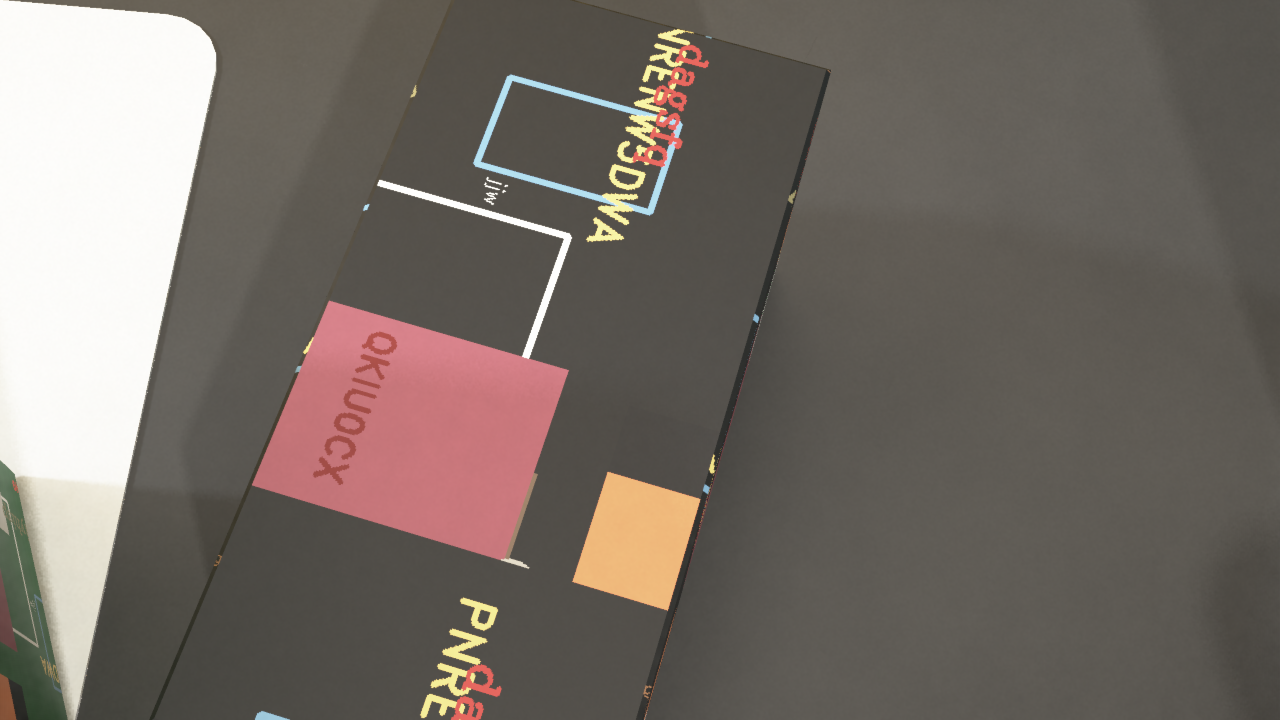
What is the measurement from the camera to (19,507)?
0.285m

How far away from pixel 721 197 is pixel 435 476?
62mm

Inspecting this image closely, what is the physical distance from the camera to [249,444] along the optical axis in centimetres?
29.5

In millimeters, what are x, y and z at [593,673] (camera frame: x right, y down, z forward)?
(-6, 43, 207)

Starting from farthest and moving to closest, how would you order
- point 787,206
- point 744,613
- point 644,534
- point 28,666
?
point 744,613 → point 28,666 → point 787,206 → point 644,534

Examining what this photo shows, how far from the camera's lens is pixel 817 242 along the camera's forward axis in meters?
0.318

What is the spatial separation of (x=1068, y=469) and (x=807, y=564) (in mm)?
56

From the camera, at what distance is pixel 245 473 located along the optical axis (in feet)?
0.961

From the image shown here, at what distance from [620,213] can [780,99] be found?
0.033 m

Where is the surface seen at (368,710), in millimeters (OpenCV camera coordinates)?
(-36, 47, 204)

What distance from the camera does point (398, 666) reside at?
0.206 metres

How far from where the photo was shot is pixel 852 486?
29.7 cm

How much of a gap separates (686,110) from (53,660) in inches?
5.92

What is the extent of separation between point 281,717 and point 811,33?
0.200 meters

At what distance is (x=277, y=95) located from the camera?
32.6 centimetres

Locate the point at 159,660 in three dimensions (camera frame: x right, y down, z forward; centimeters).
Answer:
(-8.8, 5.5, 27.8)

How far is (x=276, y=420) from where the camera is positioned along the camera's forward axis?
22.0 centimetres

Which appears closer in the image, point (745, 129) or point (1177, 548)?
point (745, 129)

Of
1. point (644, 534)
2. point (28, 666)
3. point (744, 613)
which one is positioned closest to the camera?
point (644, 534)

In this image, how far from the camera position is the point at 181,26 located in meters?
0.331

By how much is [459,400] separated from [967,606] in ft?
0.387

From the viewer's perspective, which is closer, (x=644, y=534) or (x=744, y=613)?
(x=644, y=534)
